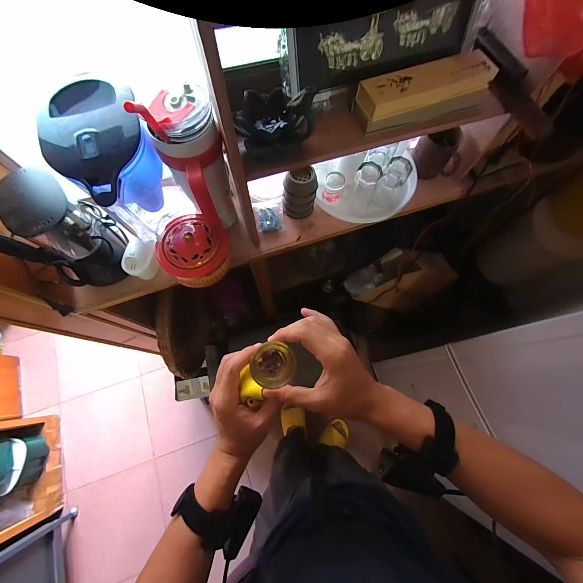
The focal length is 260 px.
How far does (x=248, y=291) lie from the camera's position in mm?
1043

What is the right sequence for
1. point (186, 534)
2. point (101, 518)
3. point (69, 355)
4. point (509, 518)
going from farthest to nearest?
point (69, 355)
point (101, 518)
point (186, 534)
point (509, 518)

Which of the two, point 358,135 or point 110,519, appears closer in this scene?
point 358,135

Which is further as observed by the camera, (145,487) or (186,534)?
(145,487)

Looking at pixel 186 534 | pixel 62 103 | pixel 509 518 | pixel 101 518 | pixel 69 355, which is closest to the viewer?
pixel 509 518

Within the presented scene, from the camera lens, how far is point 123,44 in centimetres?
58.3

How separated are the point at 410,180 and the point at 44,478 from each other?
5.855 ft

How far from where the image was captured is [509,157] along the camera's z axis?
668mm

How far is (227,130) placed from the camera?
33.5 cm

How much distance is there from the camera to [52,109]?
378 millimetres

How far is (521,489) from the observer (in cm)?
25.0

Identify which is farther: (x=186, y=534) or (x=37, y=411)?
(x=37, y=411)

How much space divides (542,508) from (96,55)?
0.993 m

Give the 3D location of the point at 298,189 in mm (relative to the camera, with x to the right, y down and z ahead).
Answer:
(15, -212, 550)

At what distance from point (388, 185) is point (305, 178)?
0.196m

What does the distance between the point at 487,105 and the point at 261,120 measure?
0.420 metres

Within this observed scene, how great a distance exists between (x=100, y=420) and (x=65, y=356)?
388 mm

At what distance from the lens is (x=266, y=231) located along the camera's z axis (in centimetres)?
61.5

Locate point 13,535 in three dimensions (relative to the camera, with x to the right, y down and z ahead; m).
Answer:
(-1.001, 0.880, 0.953)

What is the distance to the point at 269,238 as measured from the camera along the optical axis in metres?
0.612

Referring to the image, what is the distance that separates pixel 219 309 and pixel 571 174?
1.265m

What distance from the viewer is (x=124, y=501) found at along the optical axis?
119.3cm

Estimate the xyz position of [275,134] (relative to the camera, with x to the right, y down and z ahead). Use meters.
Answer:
(-0.024, -0.236, 0.399)
